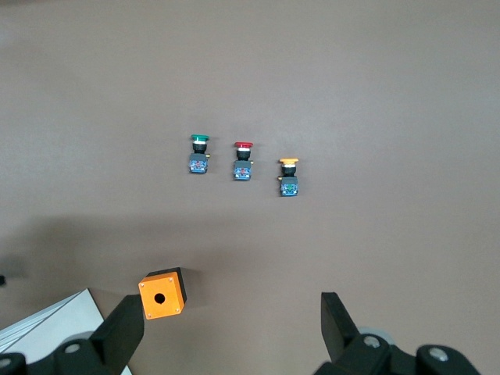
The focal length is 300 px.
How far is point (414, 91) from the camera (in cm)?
63.4
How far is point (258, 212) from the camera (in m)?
0.655
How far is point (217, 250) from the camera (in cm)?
66.1
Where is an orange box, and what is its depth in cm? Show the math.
Pixel: (162, 291)
Edges: (158, 271), (167, 316)
Apparent size = sqrt((167 - 158)^2 + (316 - 271)^2) = 46 px
Actual size: about 9.1 cm
Depth = focal length * actual size / apparent size = 300 * 9.1 / 46 = 59.3 cm
